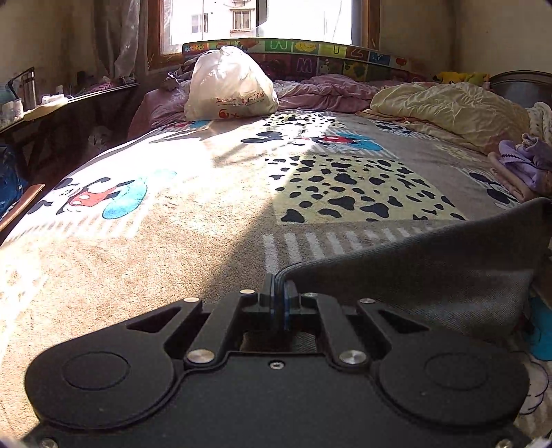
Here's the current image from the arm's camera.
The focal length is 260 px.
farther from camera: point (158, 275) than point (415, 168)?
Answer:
No.
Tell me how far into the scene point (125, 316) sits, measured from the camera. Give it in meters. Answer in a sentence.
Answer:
The distance between the lens and point (125, 316) is 0.177 m.
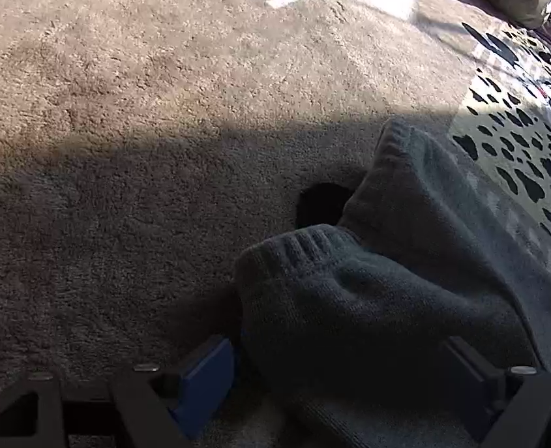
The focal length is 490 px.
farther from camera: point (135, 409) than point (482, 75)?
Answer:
No.
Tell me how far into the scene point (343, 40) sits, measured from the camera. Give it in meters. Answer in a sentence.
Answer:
The distance between the lens and point (343, 40) is 0.389 m.
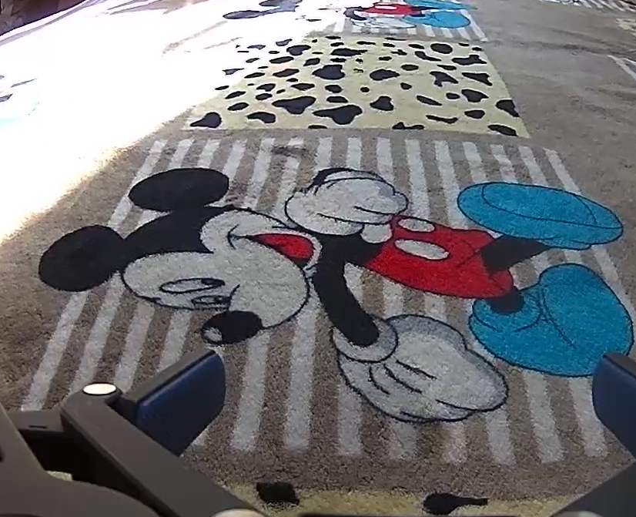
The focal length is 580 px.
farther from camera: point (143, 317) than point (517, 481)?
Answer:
Yes.
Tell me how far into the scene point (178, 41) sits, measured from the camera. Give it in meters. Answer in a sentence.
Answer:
The distance between the lens and point (178, 41) is 0.704 m.
